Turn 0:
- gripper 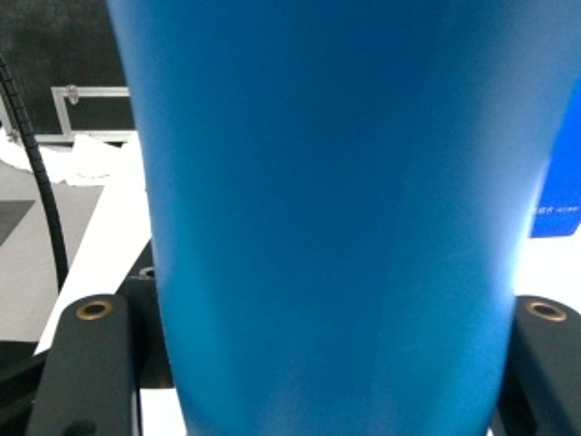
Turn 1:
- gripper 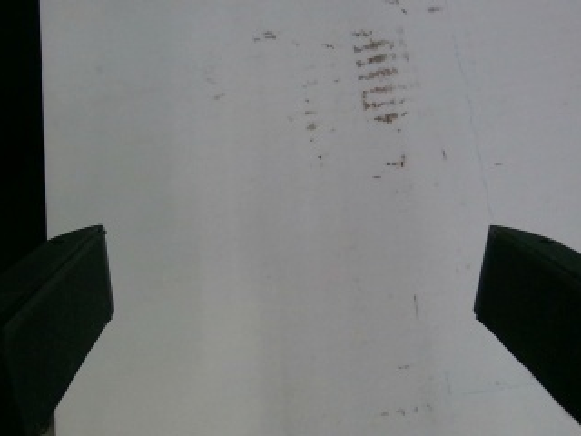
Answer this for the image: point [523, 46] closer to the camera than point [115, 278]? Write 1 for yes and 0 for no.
0
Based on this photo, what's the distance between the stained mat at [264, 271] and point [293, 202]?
0.05 m
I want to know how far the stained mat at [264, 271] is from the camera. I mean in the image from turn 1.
0.26 m
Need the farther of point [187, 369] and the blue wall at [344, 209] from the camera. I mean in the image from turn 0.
Point [187, 369]
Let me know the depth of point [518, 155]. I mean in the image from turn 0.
0.04 m
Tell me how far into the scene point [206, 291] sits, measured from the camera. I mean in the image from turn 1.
0.25 m
